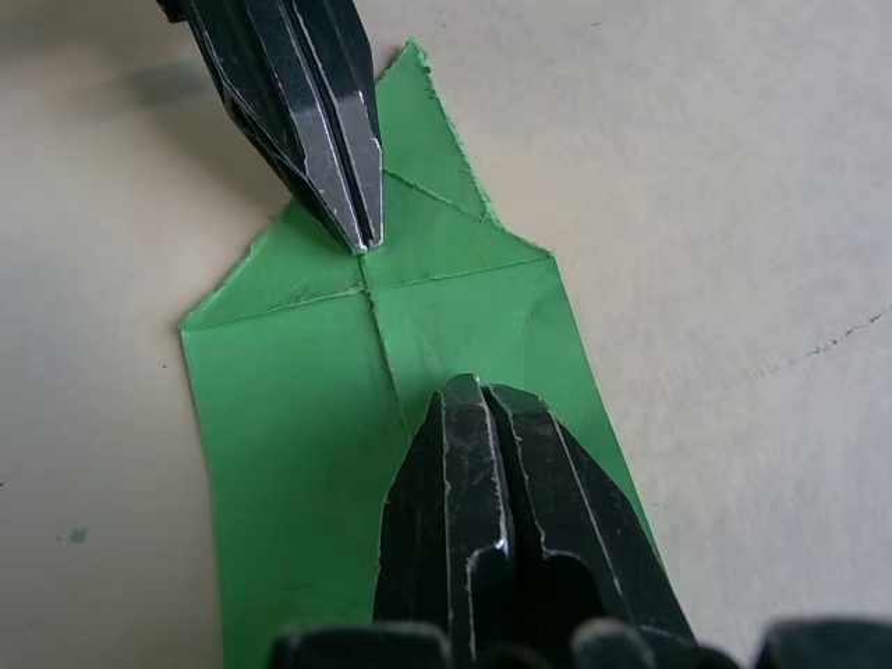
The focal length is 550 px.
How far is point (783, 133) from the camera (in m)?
0.13
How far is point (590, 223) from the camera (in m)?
0.12
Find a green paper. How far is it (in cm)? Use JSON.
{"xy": [321, 349], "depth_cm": 11.0}
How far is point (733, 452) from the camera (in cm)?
10.2
